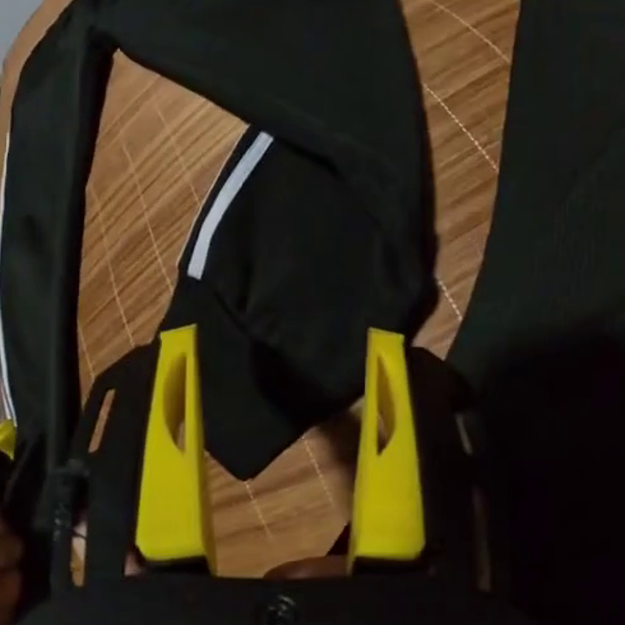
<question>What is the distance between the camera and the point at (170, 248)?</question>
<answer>11.3 inches</answer>
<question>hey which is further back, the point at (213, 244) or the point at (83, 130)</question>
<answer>the point at (83, 130)</answer>
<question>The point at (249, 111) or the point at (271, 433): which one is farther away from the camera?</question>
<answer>the point at (249, 111)</answer>
